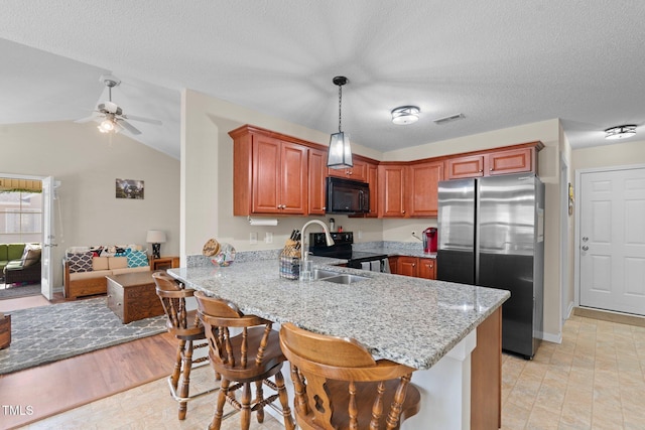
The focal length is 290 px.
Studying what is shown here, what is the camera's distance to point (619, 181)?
4117 mm

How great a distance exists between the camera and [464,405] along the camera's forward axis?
1229mm

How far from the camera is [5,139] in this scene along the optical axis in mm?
4770

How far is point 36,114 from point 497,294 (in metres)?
6.43

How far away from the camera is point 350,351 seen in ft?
2.98

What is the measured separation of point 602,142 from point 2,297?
9.48 meters

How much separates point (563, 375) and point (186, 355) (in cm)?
309

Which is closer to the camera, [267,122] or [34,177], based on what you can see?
[267,122]

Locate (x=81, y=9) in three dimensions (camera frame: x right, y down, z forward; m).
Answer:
(-1.35, -1.15, 1.65)

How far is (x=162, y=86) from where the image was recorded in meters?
2.62

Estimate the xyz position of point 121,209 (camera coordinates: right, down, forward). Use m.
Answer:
(-4.04, -0.10, 5.91)

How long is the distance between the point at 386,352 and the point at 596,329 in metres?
4.17

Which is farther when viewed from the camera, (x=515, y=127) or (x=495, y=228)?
(x=515, y=127)

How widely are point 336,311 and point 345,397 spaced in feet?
1.11

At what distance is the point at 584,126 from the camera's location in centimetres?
343

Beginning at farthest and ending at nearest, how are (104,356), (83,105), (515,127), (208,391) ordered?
(83,105), (515,127), (104,356), (208,391)

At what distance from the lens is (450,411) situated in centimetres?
123

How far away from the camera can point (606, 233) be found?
13.9 feet

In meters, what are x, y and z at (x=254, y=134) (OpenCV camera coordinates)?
(-0.65, -0.77, 2.82)

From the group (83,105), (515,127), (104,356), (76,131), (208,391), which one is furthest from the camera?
(76,131)

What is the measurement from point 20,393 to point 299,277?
2.36m

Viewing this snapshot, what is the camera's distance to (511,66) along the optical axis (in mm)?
2195
